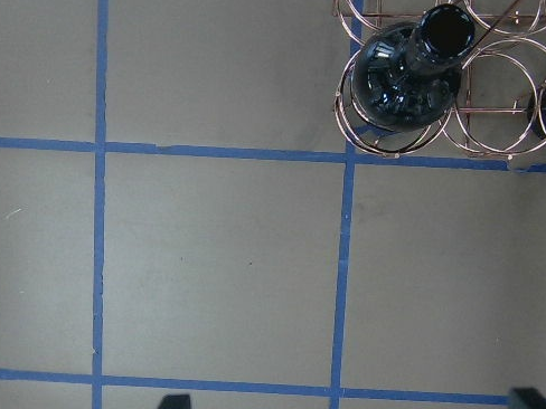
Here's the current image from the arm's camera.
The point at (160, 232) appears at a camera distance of 52 centimeters.
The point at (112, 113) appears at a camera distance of 52 centimeters.
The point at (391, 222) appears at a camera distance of 50 centimeters.
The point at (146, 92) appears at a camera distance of 51 centimeters.
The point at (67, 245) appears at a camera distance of 53 centimeters.
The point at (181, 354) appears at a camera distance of 54 centimeters.
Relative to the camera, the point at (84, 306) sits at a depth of 54 centimeters.
